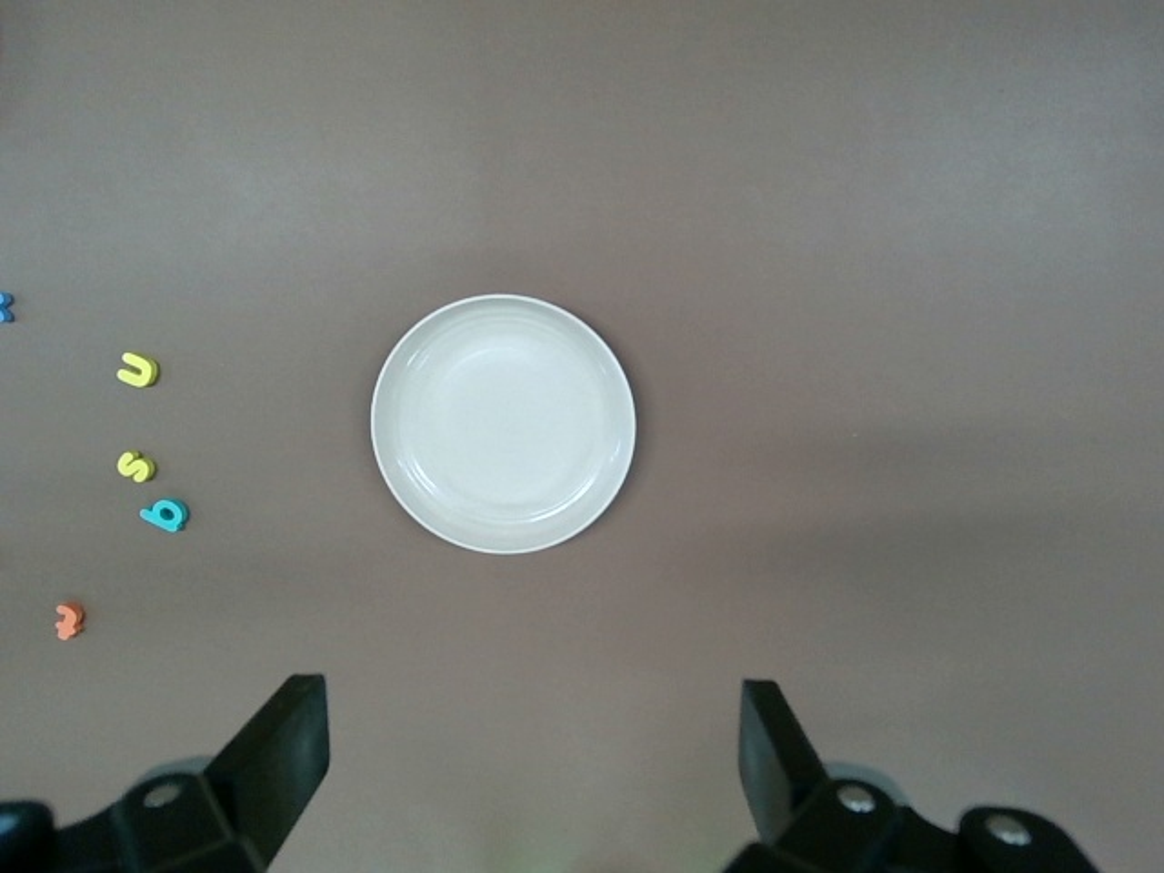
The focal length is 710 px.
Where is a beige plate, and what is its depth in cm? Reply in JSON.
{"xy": [504, 424], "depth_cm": 55.0}
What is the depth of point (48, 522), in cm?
57.9
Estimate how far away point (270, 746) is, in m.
0.122
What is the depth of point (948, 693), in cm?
60.0
